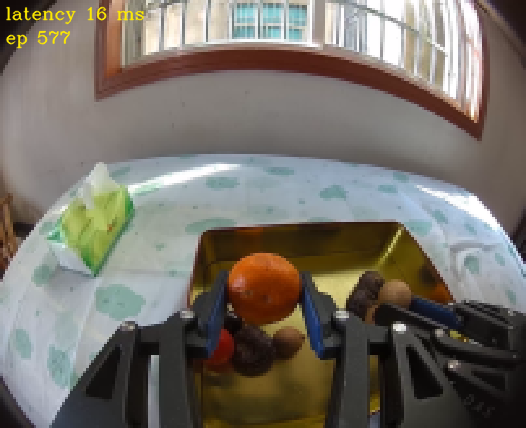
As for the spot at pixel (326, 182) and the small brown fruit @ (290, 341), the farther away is the spot at pixel (326, 182).
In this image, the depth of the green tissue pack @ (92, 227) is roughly 181 millimeters.
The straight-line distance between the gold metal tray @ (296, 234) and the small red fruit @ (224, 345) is 128 millimeters.
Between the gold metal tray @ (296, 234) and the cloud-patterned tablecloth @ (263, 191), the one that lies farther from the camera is the cloud-patterned tablecloth.
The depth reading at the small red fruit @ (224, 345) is 119 millimeters.
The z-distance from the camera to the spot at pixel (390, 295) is 109 millimeters.
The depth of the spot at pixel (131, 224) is 258 millimeters.
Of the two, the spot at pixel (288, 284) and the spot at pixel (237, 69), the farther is the spot at pixel (237, 69).
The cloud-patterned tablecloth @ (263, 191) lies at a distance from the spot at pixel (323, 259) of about 165 millimeters.
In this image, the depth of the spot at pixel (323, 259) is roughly 227 millimeters.
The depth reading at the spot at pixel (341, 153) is 562 millimeters.
